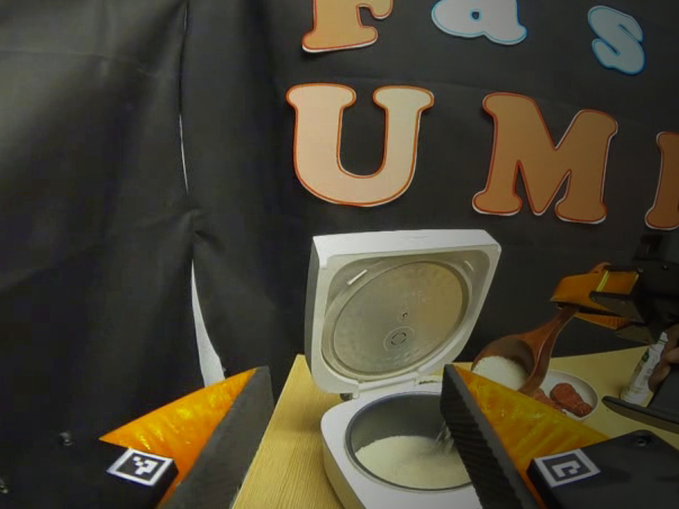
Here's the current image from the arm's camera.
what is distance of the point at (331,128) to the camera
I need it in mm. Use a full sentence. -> From the look of it, the point at (331,128) is 766 millimetres from the camera.
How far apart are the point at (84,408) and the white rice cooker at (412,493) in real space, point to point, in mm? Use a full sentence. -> The distance of the point at (84,408) from the white rice cooker at (412,493) is about 621 millimetres.
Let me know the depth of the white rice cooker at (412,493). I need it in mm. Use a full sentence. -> The camera is separated from the white rice cooker at (412,493) by 281 millimetres.
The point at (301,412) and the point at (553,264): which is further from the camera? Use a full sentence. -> In terms of distance to the camera, between the point at (301,412) and the point at (553,264) the larger belongs to the point at (553,264).
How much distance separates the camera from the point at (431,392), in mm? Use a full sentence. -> The scene depth at the point at (431,392) is 446 millimetres.
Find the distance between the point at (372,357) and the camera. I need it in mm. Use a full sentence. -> The distance from the camera to the point at (372,357) is 429 millimetres.
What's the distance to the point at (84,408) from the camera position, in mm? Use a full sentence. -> Along the camera's viewing axis, the point at (84,408) is 513 millimetres out.
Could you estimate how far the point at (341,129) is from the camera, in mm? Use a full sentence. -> From the look of it, the point at (341,129) is 763 millimetres from the camera.
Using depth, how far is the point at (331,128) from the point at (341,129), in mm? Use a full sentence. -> The distance from the point at (331,128) to the point at (341,129) is 24 millimetres.
